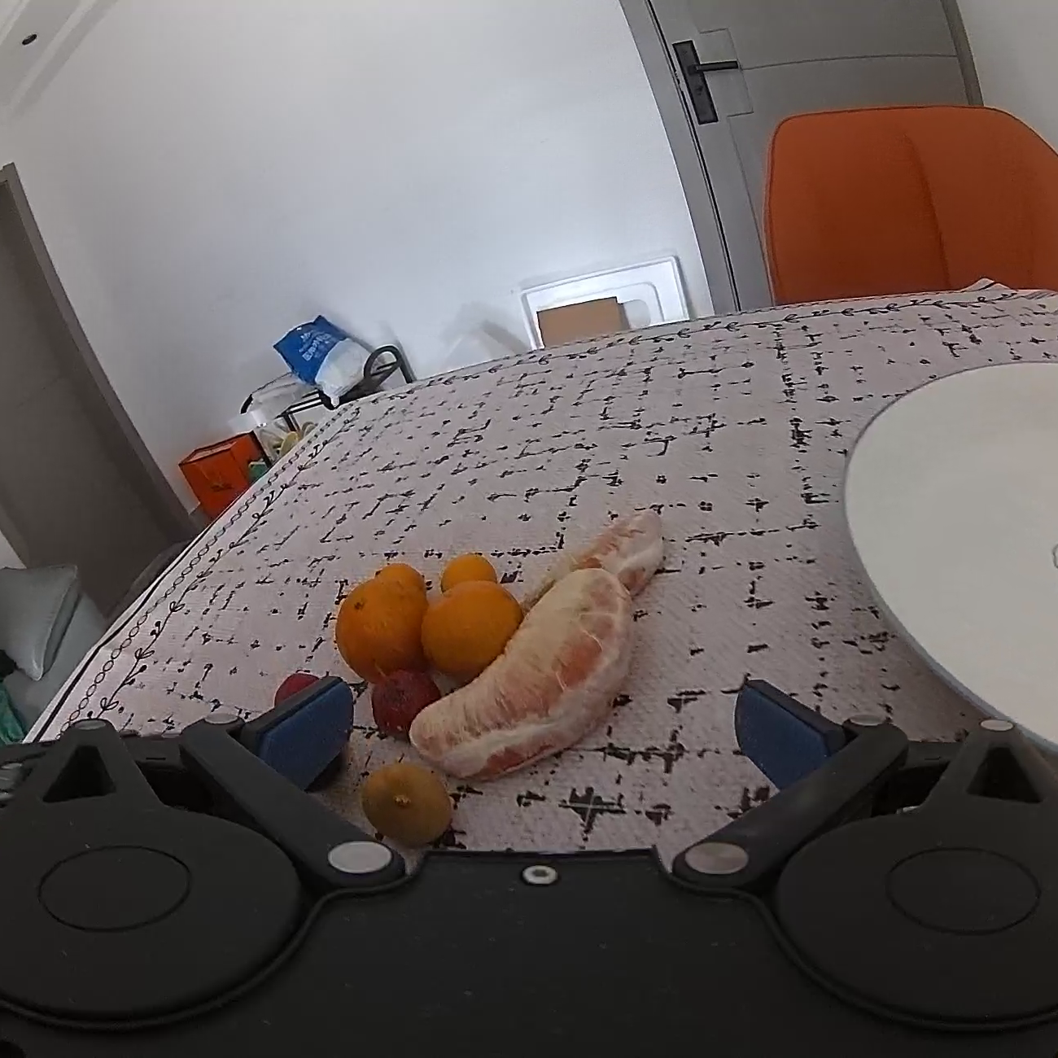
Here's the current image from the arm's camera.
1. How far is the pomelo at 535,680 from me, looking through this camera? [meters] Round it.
About 0.18 meters from the camera.
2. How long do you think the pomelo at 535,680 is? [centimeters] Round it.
Approximately 8 centimeters.
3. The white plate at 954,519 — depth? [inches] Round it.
Close to 7 inches.
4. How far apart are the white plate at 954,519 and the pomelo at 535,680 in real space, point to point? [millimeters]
That's roughly 159 millimeters.
